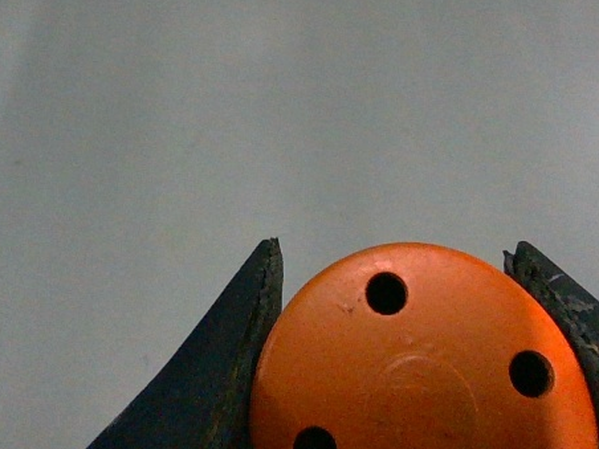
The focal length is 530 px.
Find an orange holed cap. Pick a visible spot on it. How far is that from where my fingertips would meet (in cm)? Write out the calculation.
Where the fingertips would meet: at (358, 271), depth ≈ 10.1 cm
Orange holed cap: at (412, 351), depth ≈ 7.0 cm
Ahead = object depth − fingertip depth = 7.0 − 10.1 = -3.1 cm
Right of the fingertips ≈ 0.4 cm
Down from the fingertips ≈ 0.4 cm
Distance = √(ahead² + right² + down²) = √((-3.1)² + 0.4² + 0.4²) = 3.2 cm
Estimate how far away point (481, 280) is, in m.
0.074
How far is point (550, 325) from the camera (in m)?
0.078
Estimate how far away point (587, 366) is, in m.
0.073
